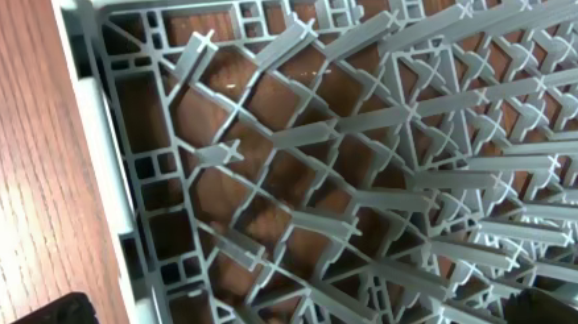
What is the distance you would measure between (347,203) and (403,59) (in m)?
0.12

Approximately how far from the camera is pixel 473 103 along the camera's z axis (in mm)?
293

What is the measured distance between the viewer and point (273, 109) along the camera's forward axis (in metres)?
0.31

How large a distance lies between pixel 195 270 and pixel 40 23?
0.18 metres

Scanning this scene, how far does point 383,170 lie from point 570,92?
0.23 metres

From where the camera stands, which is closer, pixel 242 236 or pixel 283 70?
pixel 242 236

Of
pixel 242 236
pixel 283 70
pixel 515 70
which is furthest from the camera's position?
pixel 515 70

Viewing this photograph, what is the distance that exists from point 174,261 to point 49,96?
0.13 meters

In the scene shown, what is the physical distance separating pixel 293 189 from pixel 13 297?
18.5cm

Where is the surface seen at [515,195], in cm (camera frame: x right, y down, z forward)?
(20.3, 3.0, 37.8)

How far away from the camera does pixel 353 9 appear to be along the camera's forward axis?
314mm

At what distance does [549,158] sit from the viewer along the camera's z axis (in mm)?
345

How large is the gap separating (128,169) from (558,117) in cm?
39.8

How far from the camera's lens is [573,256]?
1.372ft

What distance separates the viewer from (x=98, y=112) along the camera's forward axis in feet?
0.56

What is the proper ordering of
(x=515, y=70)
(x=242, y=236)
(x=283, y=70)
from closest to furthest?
(x=242, y=236) → (x=283, y=70) → (x=515, y=70)

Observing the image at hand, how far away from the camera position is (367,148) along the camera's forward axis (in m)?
0.33

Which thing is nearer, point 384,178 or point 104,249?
point 104,249

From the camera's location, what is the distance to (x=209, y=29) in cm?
28.6

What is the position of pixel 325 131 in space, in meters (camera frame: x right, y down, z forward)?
(0.020, -0.017, 0.238)

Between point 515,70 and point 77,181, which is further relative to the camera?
point 515,70

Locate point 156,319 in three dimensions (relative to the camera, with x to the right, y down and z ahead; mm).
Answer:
(-55, 65, 178)

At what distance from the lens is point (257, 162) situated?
11.82 inches
